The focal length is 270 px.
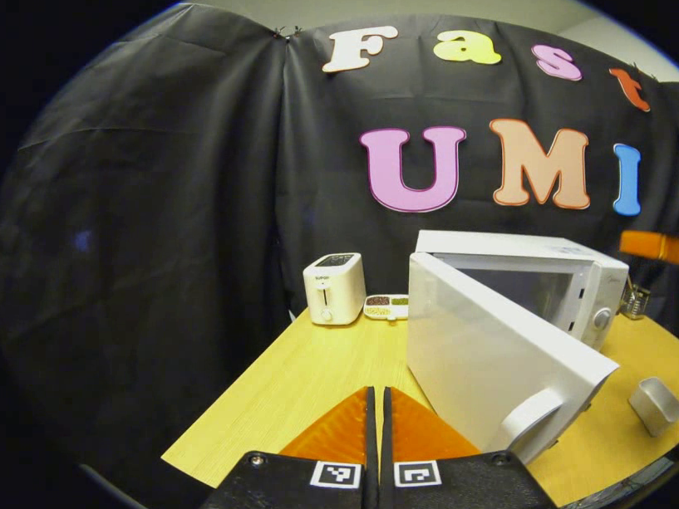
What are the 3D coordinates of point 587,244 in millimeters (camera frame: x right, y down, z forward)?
(796, -63, 585)

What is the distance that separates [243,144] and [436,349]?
76.4cm

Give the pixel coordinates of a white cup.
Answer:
[654, 404]

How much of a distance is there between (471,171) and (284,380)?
75.8 centimetres

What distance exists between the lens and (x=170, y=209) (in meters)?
0.510

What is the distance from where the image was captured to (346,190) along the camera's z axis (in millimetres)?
816

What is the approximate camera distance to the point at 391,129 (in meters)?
0.720

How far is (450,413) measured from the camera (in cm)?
23.9

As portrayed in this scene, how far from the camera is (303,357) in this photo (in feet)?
1.602

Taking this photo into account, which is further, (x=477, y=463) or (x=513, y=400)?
(x=513, y=400)

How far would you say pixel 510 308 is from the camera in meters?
0.184

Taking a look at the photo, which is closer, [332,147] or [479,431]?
[479,431]

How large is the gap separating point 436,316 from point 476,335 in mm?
94

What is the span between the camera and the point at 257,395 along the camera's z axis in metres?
0.369

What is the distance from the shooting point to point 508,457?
0.049 metres

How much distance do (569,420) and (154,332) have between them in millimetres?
661

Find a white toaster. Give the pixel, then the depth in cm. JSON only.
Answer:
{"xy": [335, 288], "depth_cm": 60.0}

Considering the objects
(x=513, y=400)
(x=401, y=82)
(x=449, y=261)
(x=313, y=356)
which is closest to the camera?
(x=513, y=400)

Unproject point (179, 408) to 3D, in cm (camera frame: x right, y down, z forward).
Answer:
(-40.7, 39.5, 44.9)
